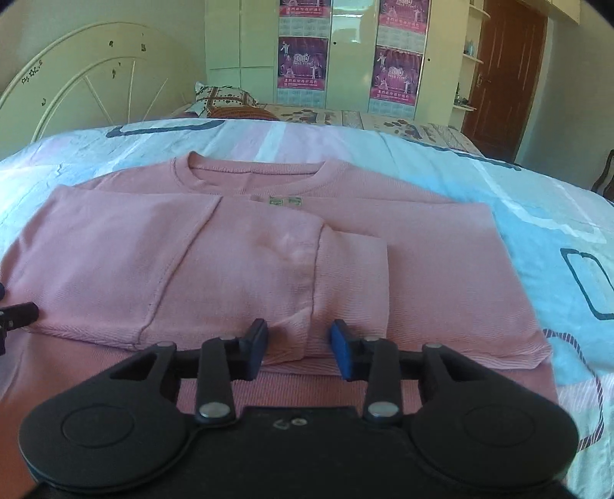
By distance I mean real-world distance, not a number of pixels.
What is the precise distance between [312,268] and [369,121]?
1.592 meters

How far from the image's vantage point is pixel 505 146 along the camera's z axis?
8.028 ft

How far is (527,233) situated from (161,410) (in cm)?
36.5

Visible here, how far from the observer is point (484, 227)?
0.244 meters

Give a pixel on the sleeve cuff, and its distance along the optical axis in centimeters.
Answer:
[351,284], 17.8 centimeters

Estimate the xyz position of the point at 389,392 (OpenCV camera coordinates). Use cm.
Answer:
(2.2, 3.3, 6.3)

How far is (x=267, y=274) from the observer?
0.604 feet

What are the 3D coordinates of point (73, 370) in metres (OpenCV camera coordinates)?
(-0.141, 0.068, 0.126)

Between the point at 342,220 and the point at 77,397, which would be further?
the point at 342,220

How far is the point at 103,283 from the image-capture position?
177 millimetres

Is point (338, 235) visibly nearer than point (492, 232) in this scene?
Yes

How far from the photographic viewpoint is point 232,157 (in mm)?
338

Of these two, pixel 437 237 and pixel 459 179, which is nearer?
pixel 437 237

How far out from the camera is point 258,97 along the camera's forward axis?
205.8 centimetres

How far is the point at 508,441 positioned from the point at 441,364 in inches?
1.48

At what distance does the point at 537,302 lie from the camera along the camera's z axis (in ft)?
0.607

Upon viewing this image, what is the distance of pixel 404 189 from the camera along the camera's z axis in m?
0.288

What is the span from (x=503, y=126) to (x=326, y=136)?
3.151 meters
